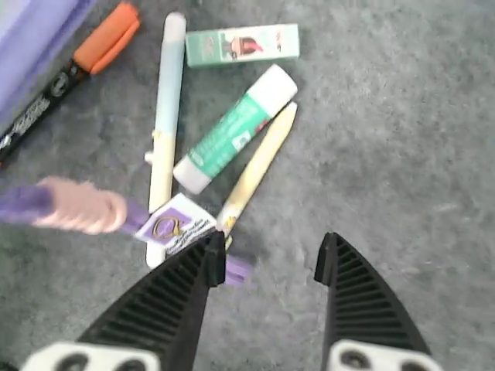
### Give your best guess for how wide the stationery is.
1.9 cm

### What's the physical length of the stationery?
8.3 cm

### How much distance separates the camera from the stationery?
18.8 cm

